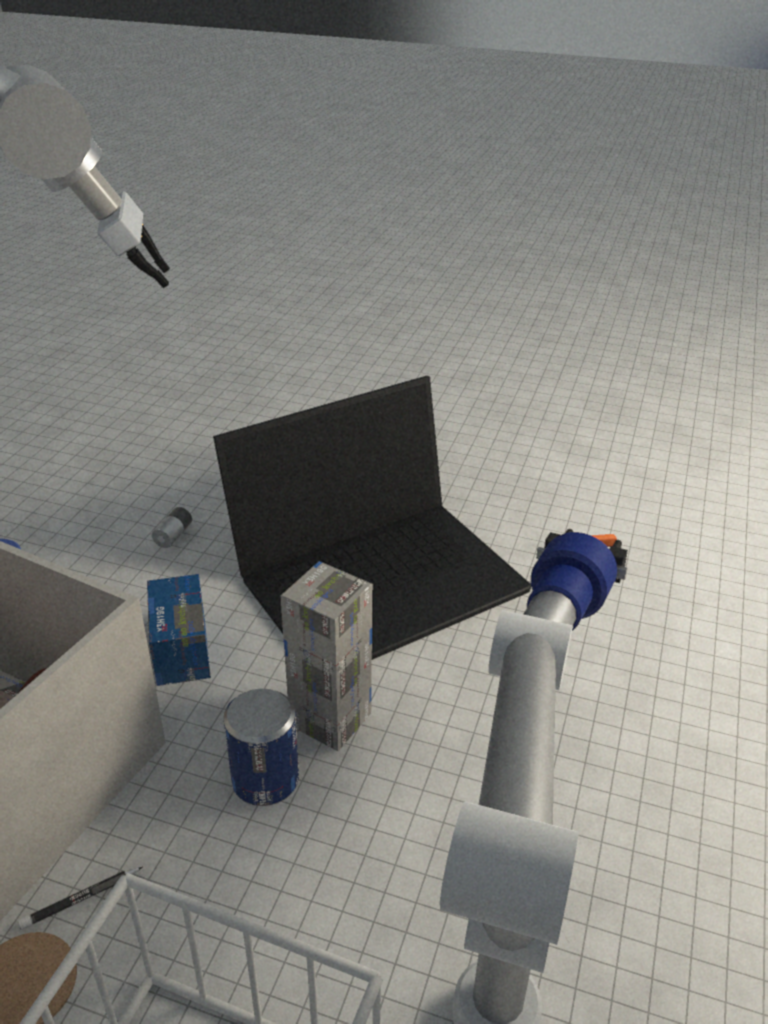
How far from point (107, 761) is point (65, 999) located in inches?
8.92

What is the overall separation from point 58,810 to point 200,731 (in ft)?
0.651

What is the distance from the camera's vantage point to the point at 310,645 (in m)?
0.991

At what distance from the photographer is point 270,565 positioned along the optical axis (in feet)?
4.309

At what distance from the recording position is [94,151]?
3.691ft

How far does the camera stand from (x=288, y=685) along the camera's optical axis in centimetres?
105.2

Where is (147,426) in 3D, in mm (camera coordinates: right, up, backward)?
(-416, 151, -1642)

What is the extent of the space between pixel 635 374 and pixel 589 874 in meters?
1.126

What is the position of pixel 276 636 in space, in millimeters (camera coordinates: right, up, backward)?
(-140, -162, -1216)

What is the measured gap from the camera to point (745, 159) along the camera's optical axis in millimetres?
3078

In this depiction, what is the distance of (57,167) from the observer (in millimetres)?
1090

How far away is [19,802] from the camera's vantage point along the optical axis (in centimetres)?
86.8

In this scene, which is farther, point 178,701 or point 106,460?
point 106,460

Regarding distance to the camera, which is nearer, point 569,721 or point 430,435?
point 569,721

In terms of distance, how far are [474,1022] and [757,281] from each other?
6.295 feet

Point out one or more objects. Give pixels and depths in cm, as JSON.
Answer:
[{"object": "battery", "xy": [172, 527], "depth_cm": 135.6}, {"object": "pen", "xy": [73, 899], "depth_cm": 90.3}]

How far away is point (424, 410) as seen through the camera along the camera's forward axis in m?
1.370

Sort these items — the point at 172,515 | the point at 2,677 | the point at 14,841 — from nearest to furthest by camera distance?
the point at 14,841 → the point at 2,677 → the point at 172,515
